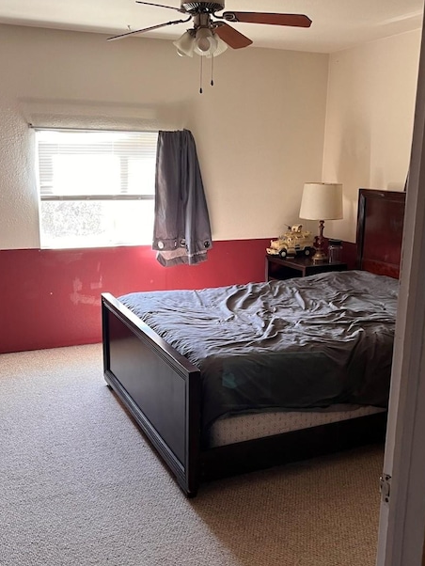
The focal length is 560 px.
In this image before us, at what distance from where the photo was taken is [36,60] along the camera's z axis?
14.1ft

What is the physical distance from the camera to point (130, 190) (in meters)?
4.84

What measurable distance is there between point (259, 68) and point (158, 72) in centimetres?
96

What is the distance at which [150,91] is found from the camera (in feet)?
15.5

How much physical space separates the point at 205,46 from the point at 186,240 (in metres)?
2.26

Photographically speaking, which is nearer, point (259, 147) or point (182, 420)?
point (182, 420)

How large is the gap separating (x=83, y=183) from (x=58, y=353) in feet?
4.72

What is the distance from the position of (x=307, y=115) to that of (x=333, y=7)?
1.68m

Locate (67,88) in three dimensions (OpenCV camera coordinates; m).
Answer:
(-1.16, -1.55, 4.44)

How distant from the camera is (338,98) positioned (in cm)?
528

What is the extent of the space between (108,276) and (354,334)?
251 cm

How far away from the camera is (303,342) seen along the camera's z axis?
2.92m

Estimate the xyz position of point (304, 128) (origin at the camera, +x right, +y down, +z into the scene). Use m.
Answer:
(0.87, -1.47, 5.39)

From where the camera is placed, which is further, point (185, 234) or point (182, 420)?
point (185, 234)

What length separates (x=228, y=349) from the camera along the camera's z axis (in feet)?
9.13

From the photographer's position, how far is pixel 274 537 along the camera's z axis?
2393mm

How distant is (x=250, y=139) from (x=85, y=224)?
1.71m

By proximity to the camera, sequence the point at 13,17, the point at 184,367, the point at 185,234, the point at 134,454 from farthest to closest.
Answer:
1. the point at 185,234
2. the point at 13,17
3. the point at 134,454
4. the point at 184,367

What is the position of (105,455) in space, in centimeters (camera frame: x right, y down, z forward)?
(-59, 95, 304)

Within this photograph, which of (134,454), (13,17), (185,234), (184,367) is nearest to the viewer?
(184,367)

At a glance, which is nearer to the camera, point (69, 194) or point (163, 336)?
point (163, 336)

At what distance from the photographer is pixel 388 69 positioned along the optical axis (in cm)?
466

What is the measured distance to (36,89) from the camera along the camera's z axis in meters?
4.35
